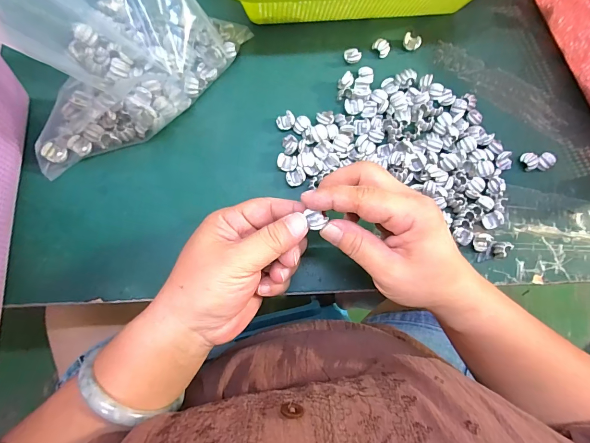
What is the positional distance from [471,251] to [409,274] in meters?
0.13

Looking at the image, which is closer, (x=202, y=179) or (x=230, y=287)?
(x=230, y=287)

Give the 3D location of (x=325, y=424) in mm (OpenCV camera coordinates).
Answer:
(16, 105, 173)

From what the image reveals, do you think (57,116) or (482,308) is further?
(57,116)

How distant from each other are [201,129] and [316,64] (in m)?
0.13

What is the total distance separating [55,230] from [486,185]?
1.233ft

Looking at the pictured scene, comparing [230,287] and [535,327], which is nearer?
[230,287]

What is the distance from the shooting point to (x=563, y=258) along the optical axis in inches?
11.71

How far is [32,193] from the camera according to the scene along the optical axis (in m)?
0.29

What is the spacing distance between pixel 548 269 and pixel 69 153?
43.6 centimetres

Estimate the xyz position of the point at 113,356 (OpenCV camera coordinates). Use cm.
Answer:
(-11.1, 8.3, 21.1)

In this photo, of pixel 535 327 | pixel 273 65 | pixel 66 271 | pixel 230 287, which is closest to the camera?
pixel 230 287

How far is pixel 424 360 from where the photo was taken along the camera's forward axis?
0.721ft

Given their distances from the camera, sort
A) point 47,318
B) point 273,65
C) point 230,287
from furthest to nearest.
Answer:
point 47,318 → point 273,65 → point 230,287

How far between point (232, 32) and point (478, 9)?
0.26 m

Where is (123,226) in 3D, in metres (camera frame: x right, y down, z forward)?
(-0.143, 0.004, 0.289)

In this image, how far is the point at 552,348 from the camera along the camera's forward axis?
0.22 m

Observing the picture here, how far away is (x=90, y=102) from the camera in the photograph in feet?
0.96

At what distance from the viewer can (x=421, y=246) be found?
0.20 meters

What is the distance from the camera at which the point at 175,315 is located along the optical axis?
204 mm

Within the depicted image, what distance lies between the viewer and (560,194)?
1.012 ft

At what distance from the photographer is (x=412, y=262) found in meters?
0.20

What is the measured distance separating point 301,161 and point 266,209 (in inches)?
3.23
